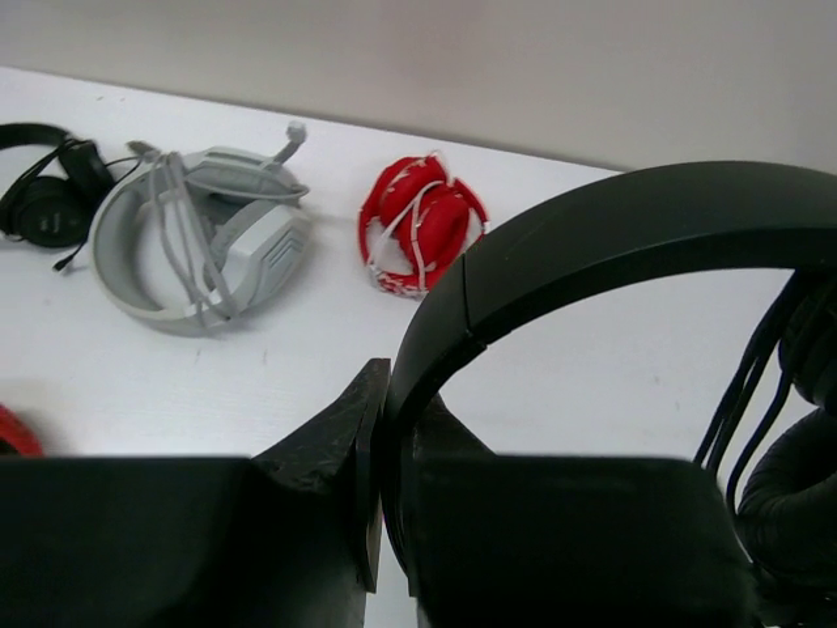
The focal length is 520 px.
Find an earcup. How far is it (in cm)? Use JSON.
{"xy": [789, 504], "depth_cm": 13.3}
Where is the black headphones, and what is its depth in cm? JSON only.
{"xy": [663, 221], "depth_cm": 7.2}
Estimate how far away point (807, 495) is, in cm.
13.1
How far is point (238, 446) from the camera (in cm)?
47.9
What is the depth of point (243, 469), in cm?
3.9
